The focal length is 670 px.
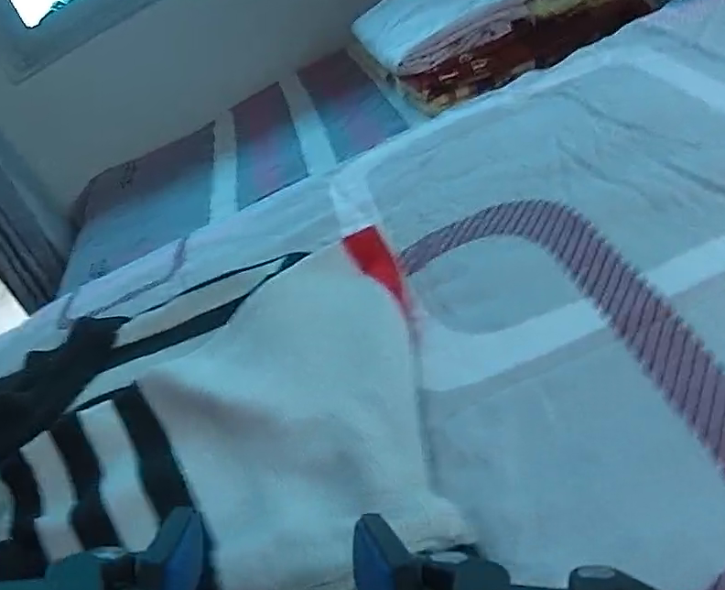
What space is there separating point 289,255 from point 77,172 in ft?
5.41

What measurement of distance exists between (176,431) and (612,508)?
0.20 metres

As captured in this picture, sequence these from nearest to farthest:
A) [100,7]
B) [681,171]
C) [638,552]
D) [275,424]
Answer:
1. [638,552]
2. [275,424]
3. [681,171]
4. [100,7]

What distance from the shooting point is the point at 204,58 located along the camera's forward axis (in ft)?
5.87

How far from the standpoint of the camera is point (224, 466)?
0.28 meters

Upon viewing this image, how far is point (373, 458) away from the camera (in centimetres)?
24.4

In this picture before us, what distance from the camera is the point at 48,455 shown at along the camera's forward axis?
32.4 cm

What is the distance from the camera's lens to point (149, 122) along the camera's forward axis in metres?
1.82

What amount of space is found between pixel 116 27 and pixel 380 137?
928 mm

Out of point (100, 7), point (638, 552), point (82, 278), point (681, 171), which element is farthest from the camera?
point (100, 7)

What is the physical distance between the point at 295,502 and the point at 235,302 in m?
0.16

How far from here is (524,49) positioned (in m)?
1.20

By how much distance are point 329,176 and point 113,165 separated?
61.18 inches

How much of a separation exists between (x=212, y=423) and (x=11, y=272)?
5.790ft

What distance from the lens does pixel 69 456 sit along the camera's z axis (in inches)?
12.61

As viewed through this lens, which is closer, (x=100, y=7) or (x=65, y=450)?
(x=65, y=450)

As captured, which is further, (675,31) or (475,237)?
(675,31)

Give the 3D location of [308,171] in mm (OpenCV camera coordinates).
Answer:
(-97, -231, 1270)

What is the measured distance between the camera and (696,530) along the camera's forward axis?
188 millimetres

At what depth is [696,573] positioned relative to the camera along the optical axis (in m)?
0.18

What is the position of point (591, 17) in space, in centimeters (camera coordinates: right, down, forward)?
(44.4, -52.9, 117.9)

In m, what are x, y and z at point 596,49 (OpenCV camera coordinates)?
(0.183, -0.191, 0.484)

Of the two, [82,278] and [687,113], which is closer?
[687,113]
